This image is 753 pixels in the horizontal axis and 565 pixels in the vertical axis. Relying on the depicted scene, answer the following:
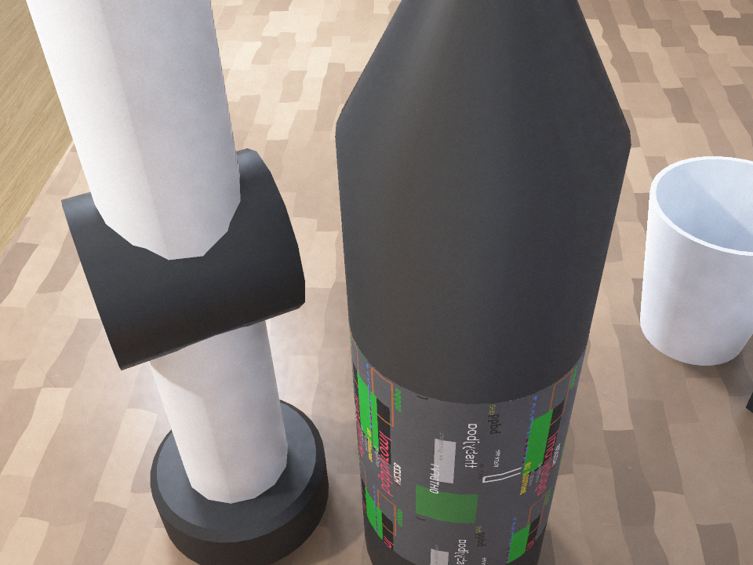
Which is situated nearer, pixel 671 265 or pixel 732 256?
pixel 732 256

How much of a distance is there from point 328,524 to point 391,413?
146mm

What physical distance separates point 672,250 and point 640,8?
0.510 meters

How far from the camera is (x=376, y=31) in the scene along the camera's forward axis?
0.811 meters

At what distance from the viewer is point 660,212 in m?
0.422

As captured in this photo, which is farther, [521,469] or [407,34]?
[521,469]

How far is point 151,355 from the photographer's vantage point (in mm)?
282

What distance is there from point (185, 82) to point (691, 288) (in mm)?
306

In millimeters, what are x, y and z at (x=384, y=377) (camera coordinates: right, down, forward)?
(3, 32, 268)

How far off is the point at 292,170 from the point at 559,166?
1.460 feet

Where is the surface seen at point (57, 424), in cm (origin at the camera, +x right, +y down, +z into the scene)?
(-18.3, 8.1, 45.1)

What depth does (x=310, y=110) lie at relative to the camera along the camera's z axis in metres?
0.699

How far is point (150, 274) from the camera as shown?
10.43 inches

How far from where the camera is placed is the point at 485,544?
12.61 inches

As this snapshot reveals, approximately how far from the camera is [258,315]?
29.4 centimetres

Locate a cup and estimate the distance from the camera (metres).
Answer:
[693,271], 0.417 metres

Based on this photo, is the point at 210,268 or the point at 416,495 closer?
the point at 210,268

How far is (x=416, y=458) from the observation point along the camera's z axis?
0.942 feet
